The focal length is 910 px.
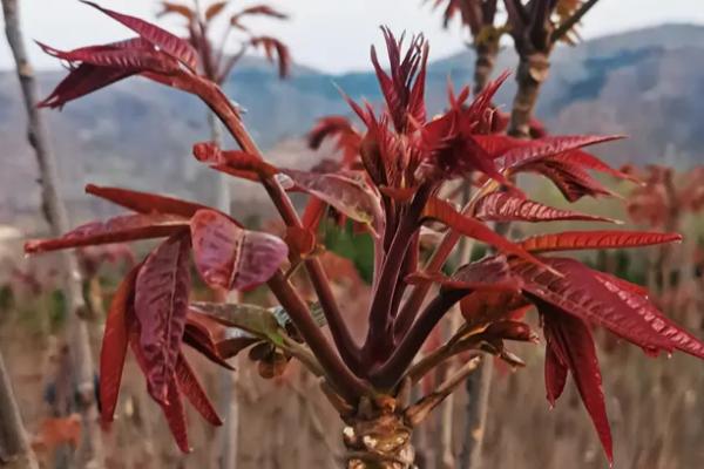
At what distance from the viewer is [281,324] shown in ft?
1.33

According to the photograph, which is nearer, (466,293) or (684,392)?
(466,293)

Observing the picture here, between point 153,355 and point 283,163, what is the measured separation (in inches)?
102

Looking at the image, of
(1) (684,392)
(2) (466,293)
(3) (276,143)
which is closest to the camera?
(2) (466,293)

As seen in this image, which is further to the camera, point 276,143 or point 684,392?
point 276,143

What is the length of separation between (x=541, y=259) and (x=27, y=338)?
1.95 metres

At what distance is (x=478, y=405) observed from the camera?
81cm

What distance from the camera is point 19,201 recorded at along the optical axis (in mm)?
2426

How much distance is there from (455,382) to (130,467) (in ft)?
4.10

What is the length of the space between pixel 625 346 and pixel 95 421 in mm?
1455

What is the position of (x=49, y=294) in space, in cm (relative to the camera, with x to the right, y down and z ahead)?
(-70, 14, 210)

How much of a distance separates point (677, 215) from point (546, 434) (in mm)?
476

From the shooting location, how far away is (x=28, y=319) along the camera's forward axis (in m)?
2.20

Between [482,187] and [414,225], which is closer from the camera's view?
[414,225]

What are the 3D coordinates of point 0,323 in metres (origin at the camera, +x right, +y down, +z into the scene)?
(-0.84, 0.21, 2.16)

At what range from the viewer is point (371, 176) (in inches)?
14.4

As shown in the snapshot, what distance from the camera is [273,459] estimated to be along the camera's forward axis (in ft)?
5.37

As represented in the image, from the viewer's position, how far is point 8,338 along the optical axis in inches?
79.6

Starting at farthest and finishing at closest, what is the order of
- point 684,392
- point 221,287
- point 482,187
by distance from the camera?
point 684,392
point 482,187
point 221,287

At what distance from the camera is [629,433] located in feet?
5.39

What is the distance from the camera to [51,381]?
5.63 feet

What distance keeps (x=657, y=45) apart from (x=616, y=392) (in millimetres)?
2005

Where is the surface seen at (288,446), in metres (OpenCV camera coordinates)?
(-0.12, 0.39, 1.68)
